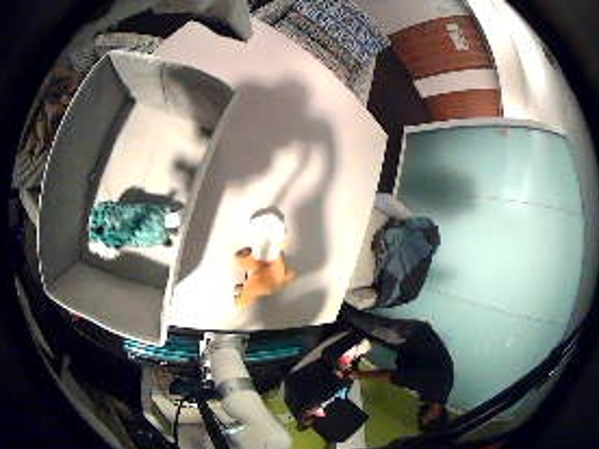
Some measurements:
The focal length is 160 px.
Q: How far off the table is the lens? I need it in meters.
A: 0.345
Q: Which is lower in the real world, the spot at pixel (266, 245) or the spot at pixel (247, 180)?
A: spot at pixel (247, 180)
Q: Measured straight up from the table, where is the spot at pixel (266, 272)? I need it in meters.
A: 0.077
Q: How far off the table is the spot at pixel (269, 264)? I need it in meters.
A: 0.075
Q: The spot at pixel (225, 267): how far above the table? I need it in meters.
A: 0.000
